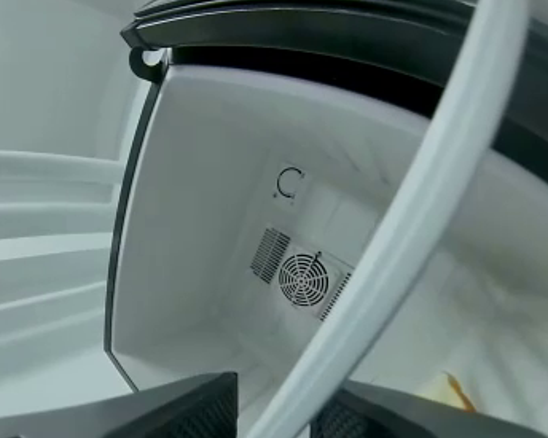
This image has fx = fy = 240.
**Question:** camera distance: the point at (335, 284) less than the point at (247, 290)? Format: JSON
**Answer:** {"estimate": true}

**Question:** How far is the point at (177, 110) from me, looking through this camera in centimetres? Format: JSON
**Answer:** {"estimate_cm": 23.0}

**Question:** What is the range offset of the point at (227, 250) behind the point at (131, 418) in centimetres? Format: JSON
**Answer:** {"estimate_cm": 35.0}

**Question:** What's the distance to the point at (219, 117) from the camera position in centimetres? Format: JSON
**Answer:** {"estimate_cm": 26.9}

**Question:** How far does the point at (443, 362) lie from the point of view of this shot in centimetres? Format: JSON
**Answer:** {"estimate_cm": 24.1}

